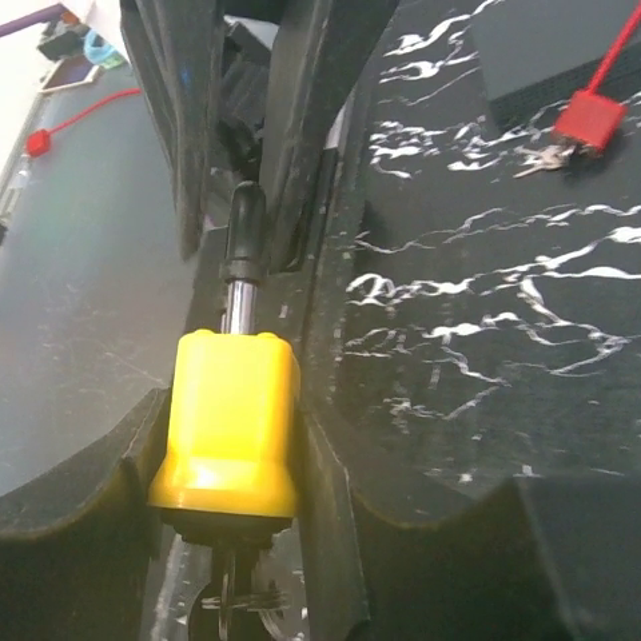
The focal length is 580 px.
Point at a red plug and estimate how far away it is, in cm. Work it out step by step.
Position in the image: (592, 116)
Edge pixels: (563, 111), (613, 132)
Size in the image = √((613 - 563)² + (132 - 111)²) = 54 px
True size ≈ 3.3 cm
Distance = focal length × true size / size in the image = 580 × 3.3 / 54 = 35.4 cm
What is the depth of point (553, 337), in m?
0.348
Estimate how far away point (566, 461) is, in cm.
31.6
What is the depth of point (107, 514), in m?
0.080
